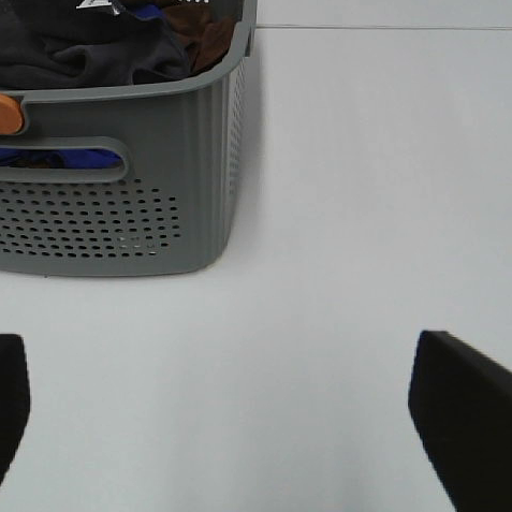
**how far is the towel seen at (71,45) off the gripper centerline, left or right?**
Left: 11.5 cm.

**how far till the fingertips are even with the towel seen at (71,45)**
35.6 cm.

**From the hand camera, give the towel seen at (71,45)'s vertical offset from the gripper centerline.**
Up: 6.0 cm.

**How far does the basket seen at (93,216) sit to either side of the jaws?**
Left: 8.5 cm.

